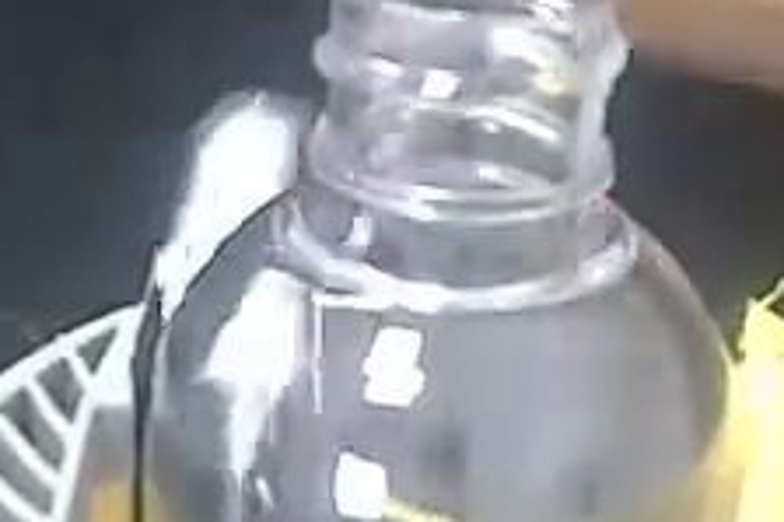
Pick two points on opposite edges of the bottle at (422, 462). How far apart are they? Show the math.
True size ≈ 4.4 cm
Opposite edges: (145, 462), (729, 462)
Apparent size = 729 - 145 = 584 px
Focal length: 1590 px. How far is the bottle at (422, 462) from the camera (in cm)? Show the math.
Depth = focal length · true size / apparent size = 1590 · 4.4 / 584 = 12.0 cm
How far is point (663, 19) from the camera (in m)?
0.28
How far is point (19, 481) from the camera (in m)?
0.11
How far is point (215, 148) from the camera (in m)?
0.30
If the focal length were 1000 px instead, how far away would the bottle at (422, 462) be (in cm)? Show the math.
Depth = focal length · true size / apparent size = 1000 · 4.4 / 584 = 7.5 cm
